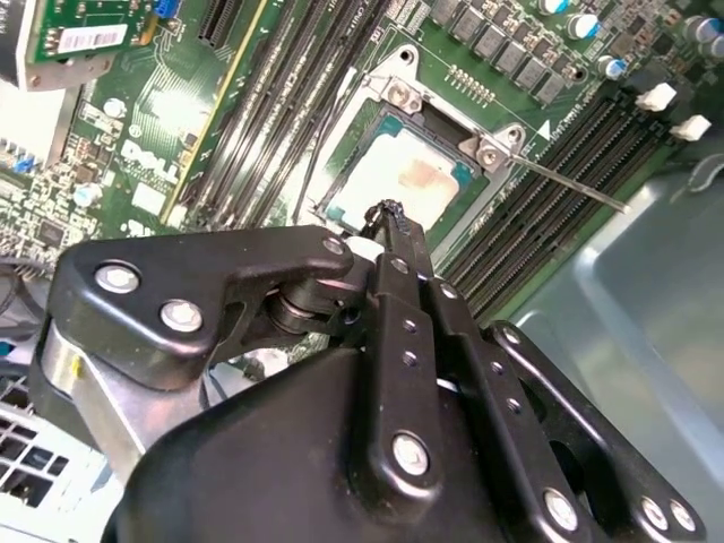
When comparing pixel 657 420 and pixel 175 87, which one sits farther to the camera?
pixel 175 87

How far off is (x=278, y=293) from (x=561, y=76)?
146mm

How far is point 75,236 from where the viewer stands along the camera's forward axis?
0.732 ft

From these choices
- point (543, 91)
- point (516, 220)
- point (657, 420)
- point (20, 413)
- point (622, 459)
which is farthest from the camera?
point (20, 413)

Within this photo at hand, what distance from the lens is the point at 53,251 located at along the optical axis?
228mm

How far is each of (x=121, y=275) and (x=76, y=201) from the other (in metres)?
0.163

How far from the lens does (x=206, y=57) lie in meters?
0.179

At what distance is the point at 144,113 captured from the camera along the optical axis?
19.1 cm

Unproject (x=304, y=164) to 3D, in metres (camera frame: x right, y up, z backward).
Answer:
(-0.025, 0.046, -0.198)

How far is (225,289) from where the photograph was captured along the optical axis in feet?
0.276

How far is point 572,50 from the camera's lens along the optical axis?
0.567 feet

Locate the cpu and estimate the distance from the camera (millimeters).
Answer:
[413,182], 195 millimeters

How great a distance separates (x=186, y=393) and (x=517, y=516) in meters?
0.055

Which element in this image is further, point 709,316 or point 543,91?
point 543,91

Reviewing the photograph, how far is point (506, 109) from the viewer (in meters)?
0.185

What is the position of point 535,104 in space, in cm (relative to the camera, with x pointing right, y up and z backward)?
(7.2, 6.7, -18.4)

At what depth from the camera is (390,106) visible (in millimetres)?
184
